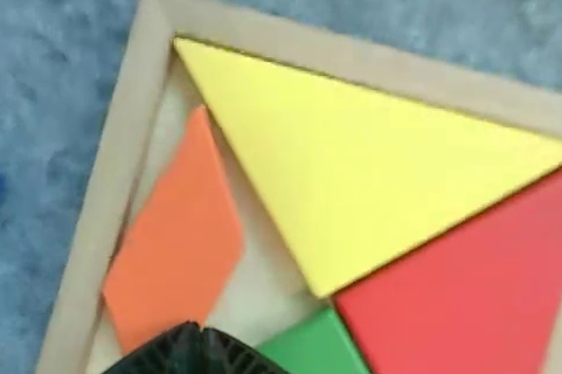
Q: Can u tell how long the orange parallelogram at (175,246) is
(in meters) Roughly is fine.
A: about 0.05 m
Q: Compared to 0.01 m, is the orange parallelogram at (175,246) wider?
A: yes
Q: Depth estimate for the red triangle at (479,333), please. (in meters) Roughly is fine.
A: about 0.12 m
